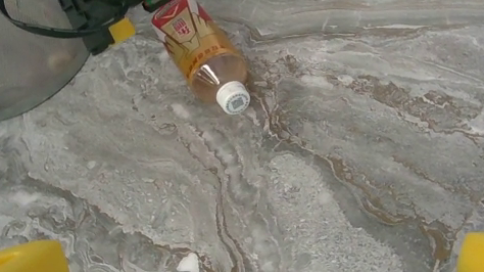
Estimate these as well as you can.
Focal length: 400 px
The white cap near (233, 98) lies at roughly 387 mm from the camera.
To fit around the white cap near (233, 98), the fingers should spread 30 mm.
In this image, the depth of the bottle near (212, 65) is roughly 402 mm.
